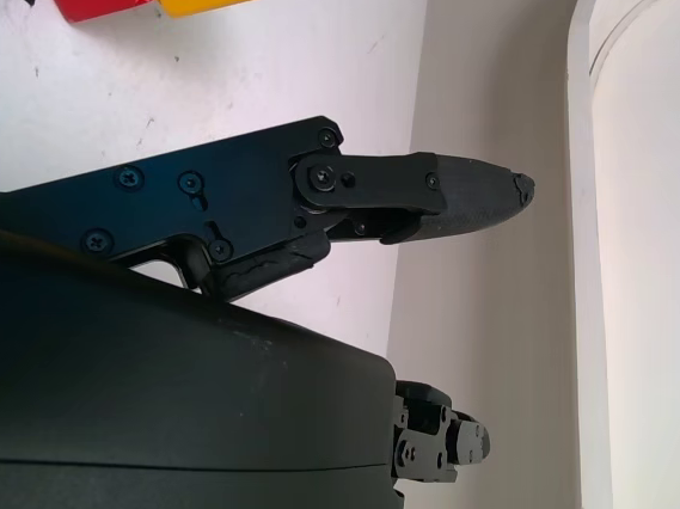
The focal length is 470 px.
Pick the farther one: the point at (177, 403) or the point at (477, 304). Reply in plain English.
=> Of the pair the point at (177, 403) and the point at (477, 304), the one farther out is the point at (477, 304).
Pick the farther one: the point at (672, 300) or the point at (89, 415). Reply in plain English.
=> Of the pair the point at (672, 300) and the point at (89, 415), the one farther out is the point at (672, 300).
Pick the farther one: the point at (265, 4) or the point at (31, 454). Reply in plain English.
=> Of the pair the point at (265, 4) and the point at (31, 454), the one farther out is the point at (265, 4).
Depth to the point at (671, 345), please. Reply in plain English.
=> In this image, the depth of the point at (671, 345) is roughly 55.9 centimetres.
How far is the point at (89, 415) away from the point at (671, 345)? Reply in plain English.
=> Measured in 3D, the distance from the point at (89, 415) to the point at (671, 345) is 67.3 centimetres.
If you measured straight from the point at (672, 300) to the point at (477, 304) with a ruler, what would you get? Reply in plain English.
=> The segment joining the point at (672, 300) and the point at (477, 304) has a length of 24.0 centimetres.
